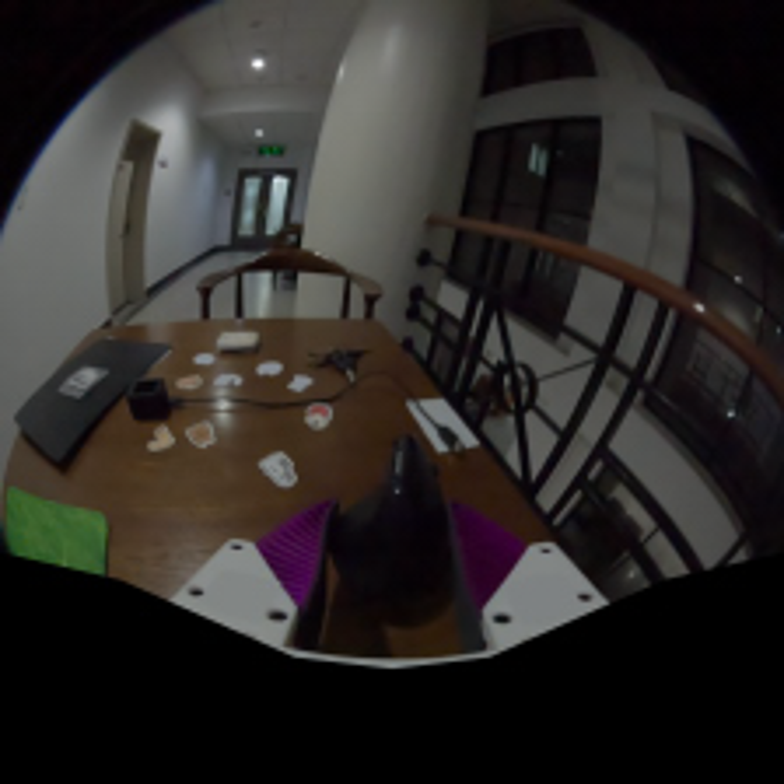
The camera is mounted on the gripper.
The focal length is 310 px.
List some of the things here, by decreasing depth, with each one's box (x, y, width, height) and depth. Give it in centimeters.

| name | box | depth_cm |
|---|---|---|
| wooden chair | [270, 224, 34, 24] | 395.4 |
| wooden chair | [196, 248, 186, 70] | 113.4 |
| paper sticker | [287, 374, 25, 18] | 40.5 |
| paper sticker | [304, 402, 28, 28] | 35.5 |
| paper sticker | [175, 374, 28, 18] | 35.0 |
| paper sticker | [186, 420, 31, 28] | 27.9 |
| paper sticker | [259, 452, 39, 34] | 27.2 |
| paper sticker | [147, 427, 28, 25] | 25.7 |

